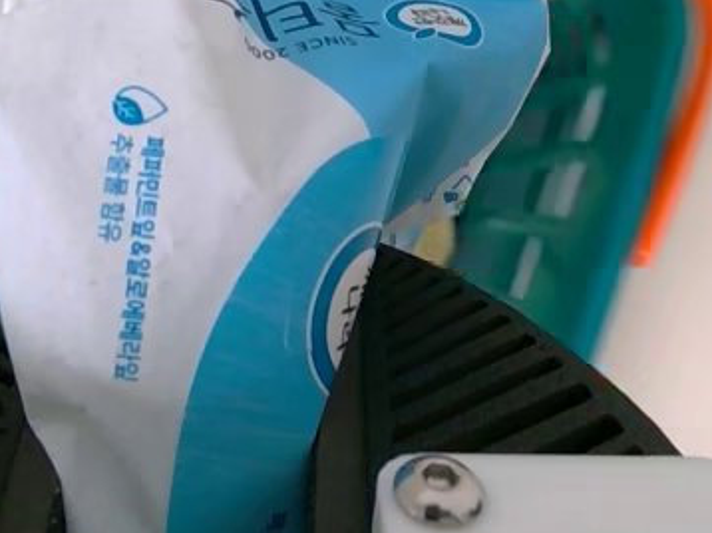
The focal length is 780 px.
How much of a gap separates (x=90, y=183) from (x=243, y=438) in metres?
0.033

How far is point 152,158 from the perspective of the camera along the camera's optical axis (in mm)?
79

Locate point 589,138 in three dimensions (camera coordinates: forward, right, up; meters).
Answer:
(0.288, 0.084, 0.047)

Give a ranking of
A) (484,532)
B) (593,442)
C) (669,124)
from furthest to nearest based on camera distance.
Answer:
(669,124), (593,442), (484,532)

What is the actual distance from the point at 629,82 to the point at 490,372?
0.205 m

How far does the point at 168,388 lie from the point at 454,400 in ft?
0.104

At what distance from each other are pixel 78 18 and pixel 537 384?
66mm

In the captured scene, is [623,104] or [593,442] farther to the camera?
[623,104]

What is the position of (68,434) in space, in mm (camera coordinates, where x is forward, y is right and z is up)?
(82, -31, -18)

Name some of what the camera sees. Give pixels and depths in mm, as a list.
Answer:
- wet wipes pack (78, 168): 79 mm

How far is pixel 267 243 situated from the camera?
0.083m

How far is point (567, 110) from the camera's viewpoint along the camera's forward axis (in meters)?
0.313

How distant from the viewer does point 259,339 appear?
0.281 feet

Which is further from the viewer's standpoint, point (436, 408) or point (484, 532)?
point (436, 408)

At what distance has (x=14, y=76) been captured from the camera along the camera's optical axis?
78 millimetres

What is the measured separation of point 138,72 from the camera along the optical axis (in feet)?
0.259

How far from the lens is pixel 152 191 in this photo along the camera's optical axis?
7.9cm

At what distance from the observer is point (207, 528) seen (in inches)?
3.58
